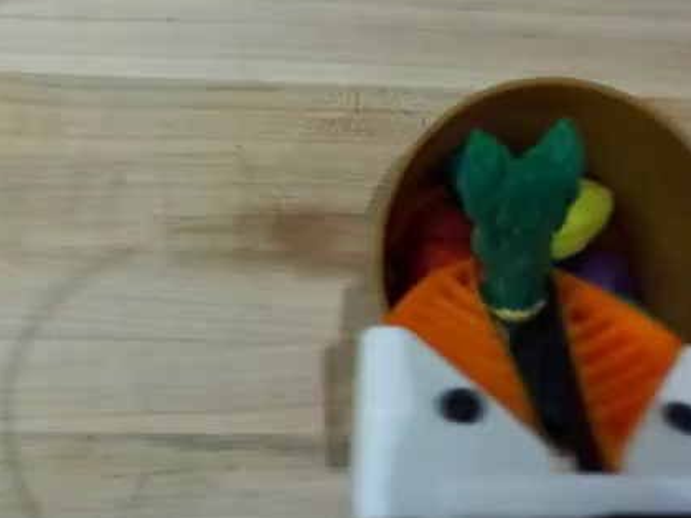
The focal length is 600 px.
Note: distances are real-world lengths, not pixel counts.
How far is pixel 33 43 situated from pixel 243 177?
134mm

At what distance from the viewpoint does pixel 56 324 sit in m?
0.308

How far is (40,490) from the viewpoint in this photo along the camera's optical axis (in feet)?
0.979

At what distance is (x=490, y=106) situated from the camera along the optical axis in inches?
10.28

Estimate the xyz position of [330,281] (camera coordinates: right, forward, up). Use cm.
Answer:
(-0.8, 31.5, -1.2)

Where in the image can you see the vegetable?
[517,208]

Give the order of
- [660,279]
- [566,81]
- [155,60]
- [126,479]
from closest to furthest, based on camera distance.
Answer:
[566,81], [660,279], [126,479], [155,60]

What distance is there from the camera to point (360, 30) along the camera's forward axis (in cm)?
33.3

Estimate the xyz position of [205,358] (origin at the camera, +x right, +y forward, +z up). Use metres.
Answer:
(-0.071, 0.308, -0.051)

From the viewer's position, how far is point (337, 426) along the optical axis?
30.6 centimetres

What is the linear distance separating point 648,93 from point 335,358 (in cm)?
22.8

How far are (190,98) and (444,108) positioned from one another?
13.7cm

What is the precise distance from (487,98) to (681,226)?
0.347ft

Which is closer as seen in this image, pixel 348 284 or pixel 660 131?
pixel 660 131

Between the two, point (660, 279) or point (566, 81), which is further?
point (660, 279)

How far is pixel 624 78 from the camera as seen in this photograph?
1.096ft

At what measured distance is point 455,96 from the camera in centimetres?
33.0

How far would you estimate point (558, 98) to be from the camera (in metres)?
0.257
